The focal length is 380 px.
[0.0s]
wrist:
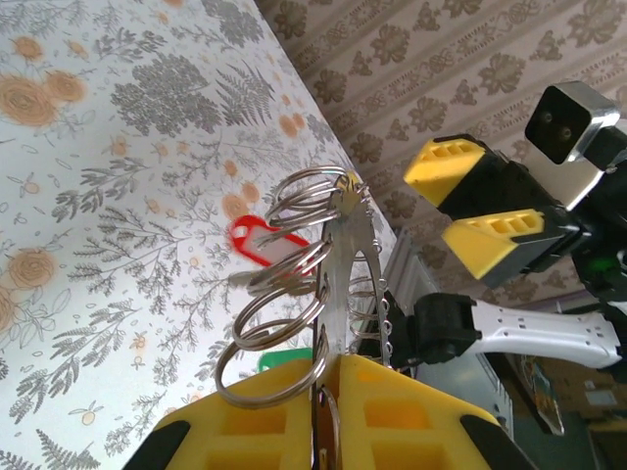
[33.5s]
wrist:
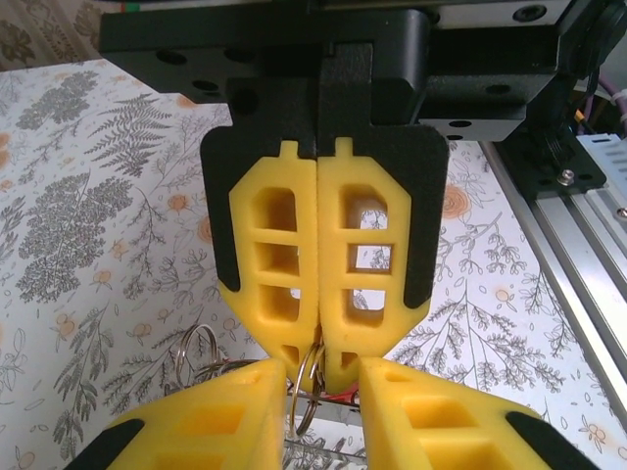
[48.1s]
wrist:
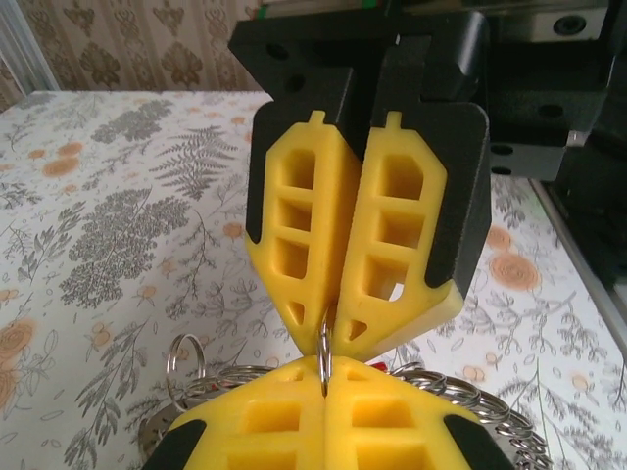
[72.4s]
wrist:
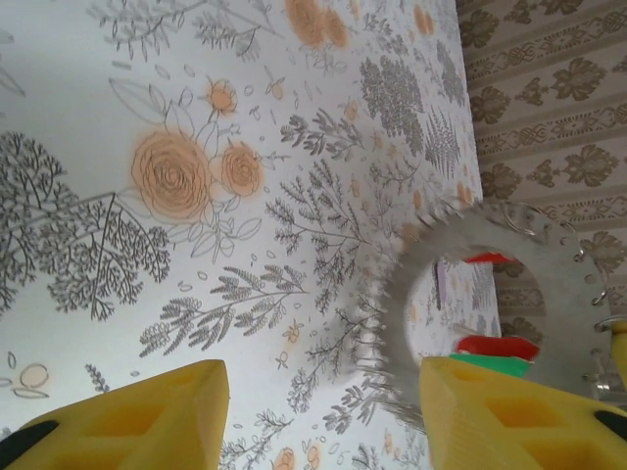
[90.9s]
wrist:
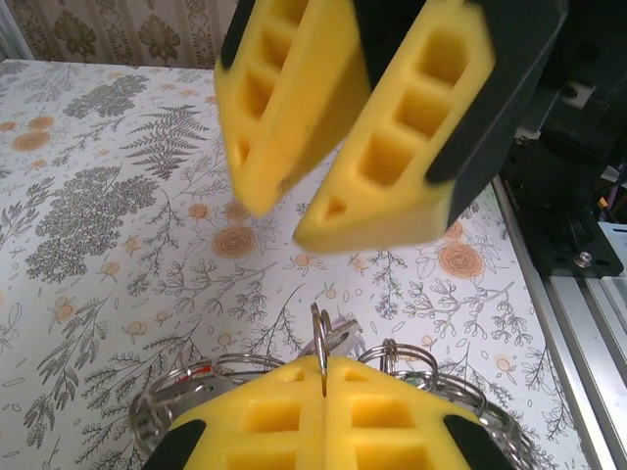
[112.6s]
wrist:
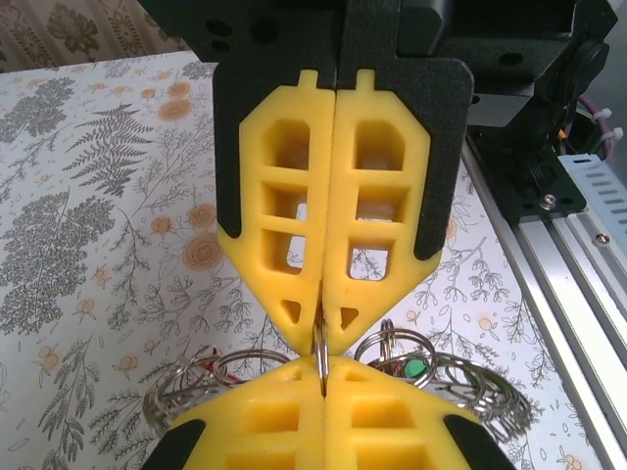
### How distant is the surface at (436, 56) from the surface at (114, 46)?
653 millimetres

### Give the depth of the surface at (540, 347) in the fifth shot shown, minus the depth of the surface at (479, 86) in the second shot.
183 millimetres

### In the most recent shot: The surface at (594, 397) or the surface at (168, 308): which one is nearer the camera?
The surface at (594, 397)

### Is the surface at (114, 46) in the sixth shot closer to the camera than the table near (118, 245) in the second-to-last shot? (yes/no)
No

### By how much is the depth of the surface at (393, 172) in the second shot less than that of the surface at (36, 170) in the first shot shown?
223 millimetres

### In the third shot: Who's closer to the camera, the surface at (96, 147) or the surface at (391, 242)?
The surface at (391, 242)

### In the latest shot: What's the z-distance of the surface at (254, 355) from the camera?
280 millimetres

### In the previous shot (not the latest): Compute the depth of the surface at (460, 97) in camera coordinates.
74 millimetres

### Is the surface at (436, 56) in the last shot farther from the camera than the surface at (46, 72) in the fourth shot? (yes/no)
No

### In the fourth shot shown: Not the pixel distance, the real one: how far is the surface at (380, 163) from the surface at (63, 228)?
264 millimetres

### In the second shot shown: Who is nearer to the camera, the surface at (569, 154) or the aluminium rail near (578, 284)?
The aluminium rail near (578, 284)

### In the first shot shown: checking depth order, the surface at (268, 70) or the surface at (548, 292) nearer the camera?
The surface at (268, 70)

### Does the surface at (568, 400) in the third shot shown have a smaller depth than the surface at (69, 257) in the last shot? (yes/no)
Yes

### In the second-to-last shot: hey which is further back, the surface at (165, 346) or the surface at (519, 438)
The surface at (165, 346)

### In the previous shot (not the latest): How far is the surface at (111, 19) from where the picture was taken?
599 millimetres

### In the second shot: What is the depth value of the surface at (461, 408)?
69 millimetres

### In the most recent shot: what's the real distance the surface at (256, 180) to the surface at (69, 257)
339 millimetres

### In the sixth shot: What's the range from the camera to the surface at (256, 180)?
85 millimetres

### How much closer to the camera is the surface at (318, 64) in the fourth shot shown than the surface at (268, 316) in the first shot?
164 millimetres

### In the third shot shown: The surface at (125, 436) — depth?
229 millimetres

